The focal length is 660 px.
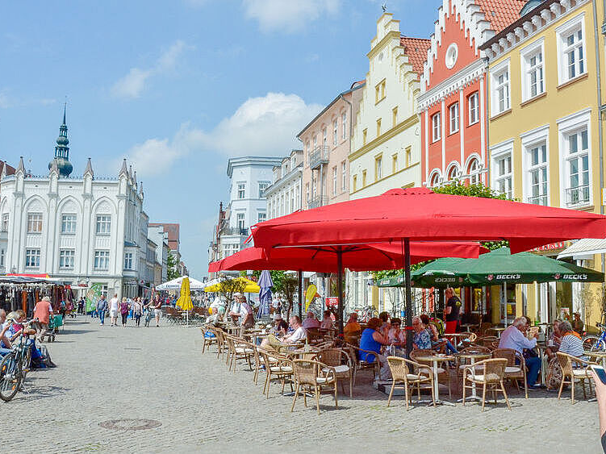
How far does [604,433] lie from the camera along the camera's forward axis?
102 inches

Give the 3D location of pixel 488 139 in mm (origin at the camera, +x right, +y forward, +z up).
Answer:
(6779, 24084, 3182)

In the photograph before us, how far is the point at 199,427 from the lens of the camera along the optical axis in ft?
26.1

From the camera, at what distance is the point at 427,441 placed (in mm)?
7153

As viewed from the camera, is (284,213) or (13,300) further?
(284,213)

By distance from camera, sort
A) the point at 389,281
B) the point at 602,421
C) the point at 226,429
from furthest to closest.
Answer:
the point at 389,281
the point at 226,429
the point at 602,421

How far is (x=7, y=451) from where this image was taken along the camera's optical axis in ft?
21.8

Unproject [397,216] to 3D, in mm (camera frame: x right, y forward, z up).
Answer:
(1246, 8699, 138)

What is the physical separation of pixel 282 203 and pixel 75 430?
47.6 meters

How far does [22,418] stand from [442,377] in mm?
6047

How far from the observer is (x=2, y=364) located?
9.66 metres

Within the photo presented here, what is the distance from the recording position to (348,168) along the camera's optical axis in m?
39.0

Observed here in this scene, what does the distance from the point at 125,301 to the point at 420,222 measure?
3142 centimetres

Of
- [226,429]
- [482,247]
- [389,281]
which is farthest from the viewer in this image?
[389,281]

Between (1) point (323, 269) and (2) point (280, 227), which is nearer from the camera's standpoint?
(2) point (280, 227)

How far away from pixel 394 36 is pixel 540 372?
78.5 ft

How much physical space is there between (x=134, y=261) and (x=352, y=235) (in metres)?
57.8

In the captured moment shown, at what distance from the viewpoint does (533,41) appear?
71.5ft

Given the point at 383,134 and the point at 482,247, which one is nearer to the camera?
the point at 482,247

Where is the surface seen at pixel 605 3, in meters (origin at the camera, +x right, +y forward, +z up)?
(8.52, 18.57, 6.29)

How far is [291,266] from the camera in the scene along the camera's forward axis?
1650 cm

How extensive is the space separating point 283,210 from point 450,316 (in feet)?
109

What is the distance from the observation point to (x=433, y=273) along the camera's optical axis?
14.8 meters
